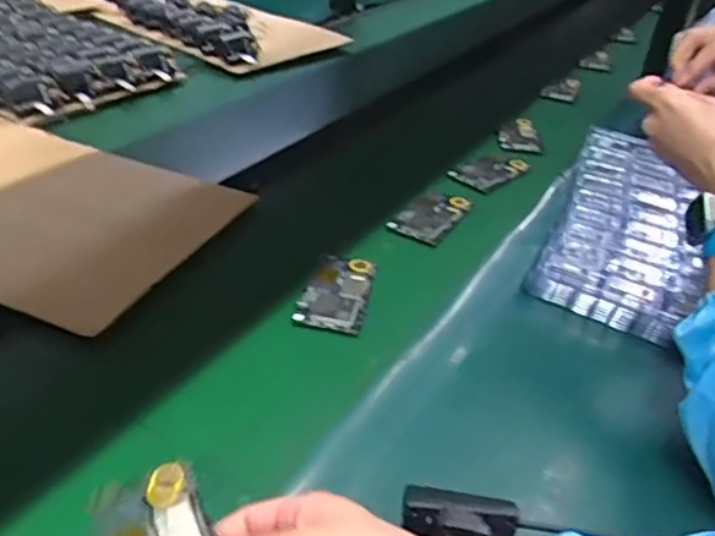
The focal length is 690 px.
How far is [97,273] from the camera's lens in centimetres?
66.3

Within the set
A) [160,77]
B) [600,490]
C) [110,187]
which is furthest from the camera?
[160,77]

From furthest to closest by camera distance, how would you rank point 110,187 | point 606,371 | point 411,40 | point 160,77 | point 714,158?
point 411,40 → point 160,77 → point 110,187 → point 606,371 → point 714,158

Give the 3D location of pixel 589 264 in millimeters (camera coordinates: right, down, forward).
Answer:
(248, -3, 740)

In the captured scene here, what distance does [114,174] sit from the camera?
811mm

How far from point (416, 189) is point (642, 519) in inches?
29.36

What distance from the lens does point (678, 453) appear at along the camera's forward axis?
59.4 centimetres

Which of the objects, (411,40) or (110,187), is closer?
(110,187)

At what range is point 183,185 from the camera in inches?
32.96

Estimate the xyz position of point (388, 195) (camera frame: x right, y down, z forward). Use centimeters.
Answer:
(5.5, -12.8, 121.6)

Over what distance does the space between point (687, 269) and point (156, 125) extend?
2.587 feet

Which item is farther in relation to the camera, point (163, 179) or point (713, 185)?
point (163, 179)

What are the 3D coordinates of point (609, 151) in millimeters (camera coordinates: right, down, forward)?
(354, -165, 976)

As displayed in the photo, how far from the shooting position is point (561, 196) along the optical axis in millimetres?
880

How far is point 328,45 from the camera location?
4.426 feet

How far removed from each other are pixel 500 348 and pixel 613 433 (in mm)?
128

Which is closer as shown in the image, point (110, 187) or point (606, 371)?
point (606, 371)

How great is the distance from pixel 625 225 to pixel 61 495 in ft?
2.16

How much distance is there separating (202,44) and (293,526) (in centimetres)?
102.0

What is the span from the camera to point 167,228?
0.73 m

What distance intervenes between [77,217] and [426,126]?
0.68 metres

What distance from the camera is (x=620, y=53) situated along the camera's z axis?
1.47m

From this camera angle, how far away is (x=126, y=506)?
1.373 feet
